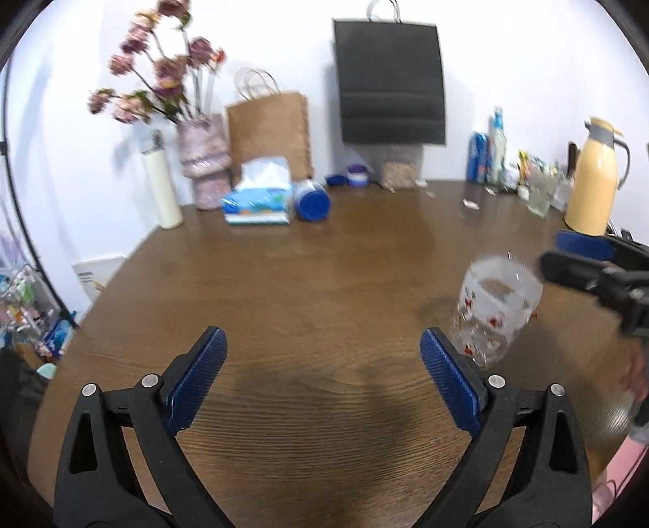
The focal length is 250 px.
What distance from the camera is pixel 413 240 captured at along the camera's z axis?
0.395 m

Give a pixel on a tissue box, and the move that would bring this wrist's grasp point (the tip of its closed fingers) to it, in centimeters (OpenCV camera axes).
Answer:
(260, 199), offset (-11.8, -14.6, 32.4)

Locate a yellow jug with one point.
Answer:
(592, 183)

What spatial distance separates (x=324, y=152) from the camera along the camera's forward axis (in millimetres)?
641

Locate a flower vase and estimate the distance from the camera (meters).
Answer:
[203, 163], 0.512 meters

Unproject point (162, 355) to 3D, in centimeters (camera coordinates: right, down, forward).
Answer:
(-17.9, 10.8, 22.2)

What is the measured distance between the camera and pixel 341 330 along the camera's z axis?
0.251 meters

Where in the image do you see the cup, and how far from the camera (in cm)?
(497,311), 14.2 cm

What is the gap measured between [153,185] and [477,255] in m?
0.662

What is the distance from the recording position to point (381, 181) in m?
0.622

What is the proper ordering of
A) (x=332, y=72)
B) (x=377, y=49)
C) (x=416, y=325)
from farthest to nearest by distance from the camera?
(x=332, y=72)
(x=377, y=49)
(x=416, y=325)

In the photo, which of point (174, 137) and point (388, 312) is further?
point (174, 137)

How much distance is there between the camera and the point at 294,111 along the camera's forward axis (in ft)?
1.673

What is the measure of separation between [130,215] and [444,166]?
1058 millimetres

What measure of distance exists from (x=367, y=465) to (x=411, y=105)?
2.039 ft

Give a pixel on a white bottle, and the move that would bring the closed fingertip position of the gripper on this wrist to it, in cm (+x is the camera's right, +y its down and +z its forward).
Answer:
(162, 187), offset (-36.4, -19.7, 33.9)

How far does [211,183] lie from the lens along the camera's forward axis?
1.826 ft

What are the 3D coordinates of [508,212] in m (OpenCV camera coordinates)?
(0.457, -0.114, 0.486)

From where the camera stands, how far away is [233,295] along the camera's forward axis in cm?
30.6

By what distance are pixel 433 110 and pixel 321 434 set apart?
0.625 metres

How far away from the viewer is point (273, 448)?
0.149 metres

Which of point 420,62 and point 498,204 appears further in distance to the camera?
point 498,204
